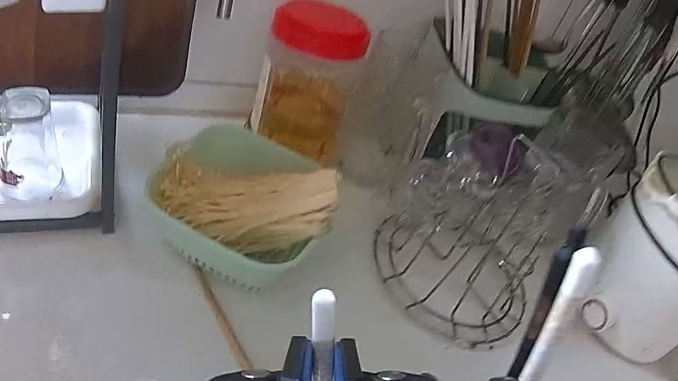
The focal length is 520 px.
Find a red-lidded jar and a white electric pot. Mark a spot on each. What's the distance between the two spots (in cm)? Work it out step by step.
Red-lidded jar: pixel (318, 45), depth ~ 43.0 cm
White electric pot: pixel (677, 247), depth ~ 40.7 cm
Gap across the image ~ 38.5 cm
Depth gap = 43.0 - 40.7 = 2.3 cm
Straight-line distance = sqrt(gap across the image**2 + depth gap**2) = sqrt(38.5**2 + 2.3**2) = 38.6 cm
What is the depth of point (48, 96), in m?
0.37
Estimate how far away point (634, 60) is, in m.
0.54
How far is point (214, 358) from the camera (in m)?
0.37
